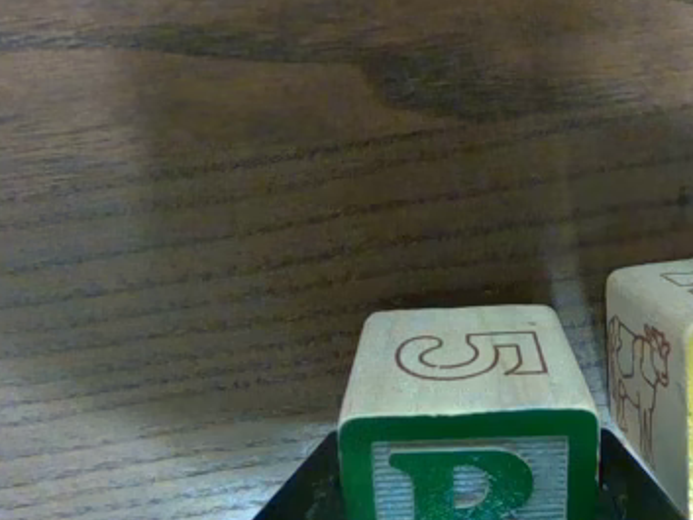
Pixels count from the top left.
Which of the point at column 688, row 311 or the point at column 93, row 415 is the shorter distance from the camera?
It's the point at column 688, row 311.
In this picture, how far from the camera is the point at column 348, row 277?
I'd say 10.4 cm.
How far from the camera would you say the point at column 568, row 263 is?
About 10.1 cm.
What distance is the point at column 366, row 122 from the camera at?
Roughly 9.9 cm from the viewpoint.
